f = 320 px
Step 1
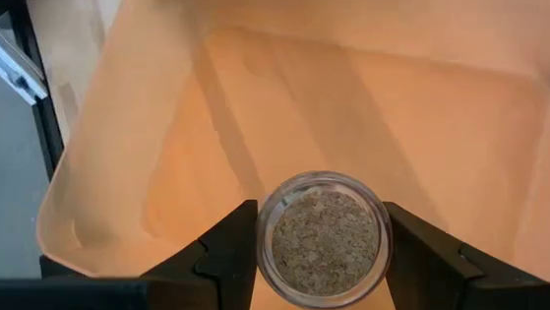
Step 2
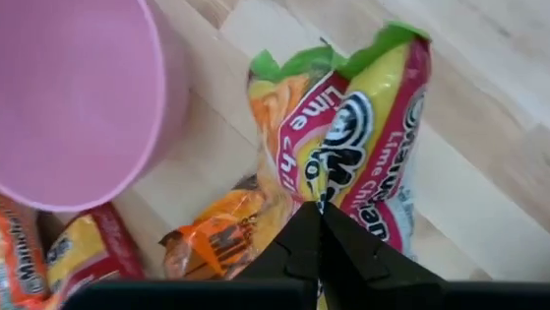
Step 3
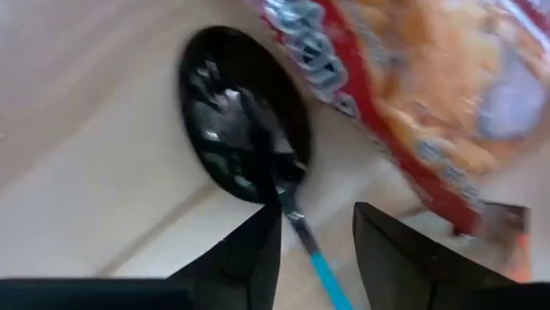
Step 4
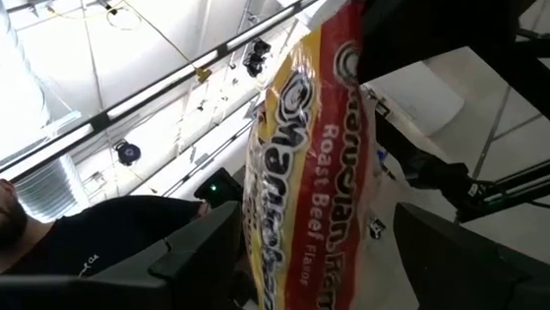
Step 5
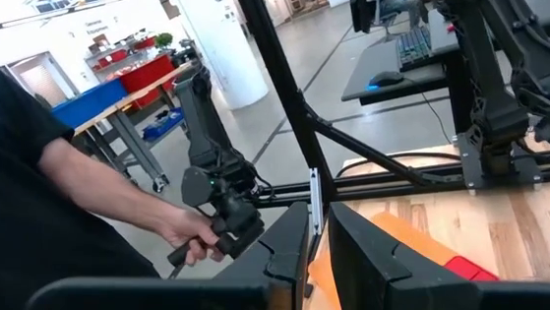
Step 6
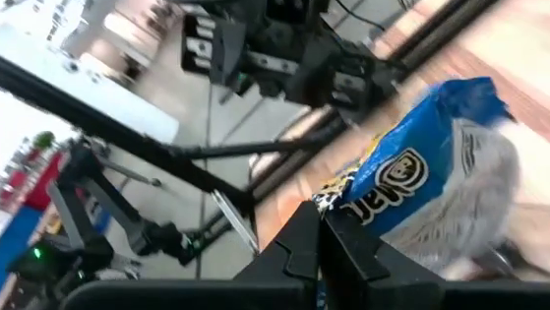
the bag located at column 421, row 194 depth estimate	108 mm
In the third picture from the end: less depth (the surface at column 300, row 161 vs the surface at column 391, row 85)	the surface at column 300, row 161
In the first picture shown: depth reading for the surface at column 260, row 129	222 mm
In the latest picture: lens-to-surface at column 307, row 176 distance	672 mm
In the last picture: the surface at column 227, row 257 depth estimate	2358 mm
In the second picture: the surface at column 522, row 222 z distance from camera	191 mm
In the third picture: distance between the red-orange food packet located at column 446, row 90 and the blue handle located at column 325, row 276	91 mm
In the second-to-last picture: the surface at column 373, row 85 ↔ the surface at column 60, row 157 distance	960 mm
